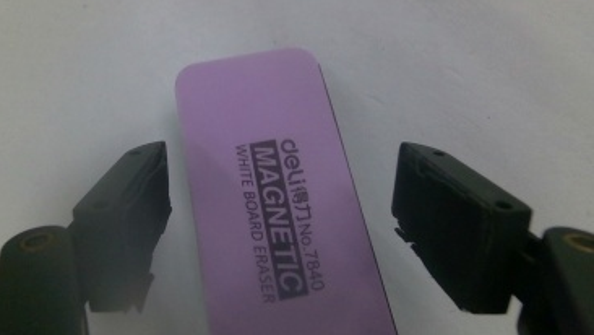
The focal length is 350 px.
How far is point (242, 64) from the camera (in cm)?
12.0
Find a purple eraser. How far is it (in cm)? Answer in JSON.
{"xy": [291, 277], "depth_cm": 8.5}
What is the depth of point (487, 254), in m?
0.066
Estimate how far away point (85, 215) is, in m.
0.065
